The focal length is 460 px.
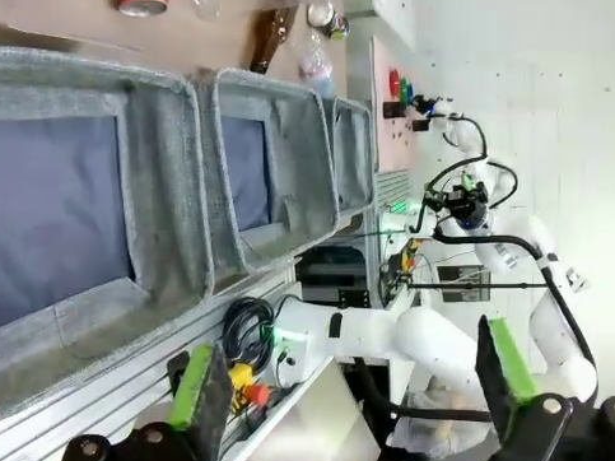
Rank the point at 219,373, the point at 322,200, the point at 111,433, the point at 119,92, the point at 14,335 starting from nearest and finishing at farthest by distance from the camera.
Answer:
the point at 219,373 < the point at 14,335 < the point at 119,92 < the point at 111,433 < the point at 322,200

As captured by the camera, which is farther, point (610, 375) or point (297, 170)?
point (610, 375)

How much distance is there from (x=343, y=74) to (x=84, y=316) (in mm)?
914

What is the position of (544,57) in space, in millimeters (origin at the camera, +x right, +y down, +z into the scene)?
(1839, -1352, 3102)

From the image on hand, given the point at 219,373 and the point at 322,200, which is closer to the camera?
the point at 219,373

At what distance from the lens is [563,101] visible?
311.6 cm

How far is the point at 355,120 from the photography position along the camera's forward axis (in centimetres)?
101.5

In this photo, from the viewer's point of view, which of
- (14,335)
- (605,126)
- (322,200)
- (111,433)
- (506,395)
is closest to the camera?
(506,395)

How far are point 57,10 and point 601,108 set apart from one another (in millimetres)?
3735

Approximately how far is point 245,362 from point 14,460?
1.714 feet

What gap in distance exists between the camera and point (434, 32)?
11.144ft

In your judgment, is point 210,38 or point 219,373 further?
point 210,38

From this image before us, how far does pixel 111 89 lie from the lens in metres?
0.40

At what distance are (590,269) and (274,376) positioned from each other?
128.25 inches

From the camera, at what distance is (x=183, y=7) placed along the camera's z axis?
0.51 metres

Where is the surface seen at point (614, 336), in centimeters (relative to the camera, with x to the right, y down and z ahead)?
(256.8, 91.6, 321.4)

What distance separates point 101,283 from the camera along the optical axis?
41.0 cm

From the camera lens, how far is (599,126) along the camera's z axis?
3038 mm

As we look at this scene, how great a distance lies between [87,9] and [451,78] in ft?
11.48

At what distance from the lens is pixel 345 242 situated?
216.6 centimetres

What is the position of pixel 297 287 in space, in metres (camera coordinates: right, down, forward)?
(-0.027, 0.145, 1.179)

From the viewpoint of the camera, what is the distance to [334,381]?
121.8cm

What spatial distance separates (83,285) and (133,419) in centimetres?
33.1
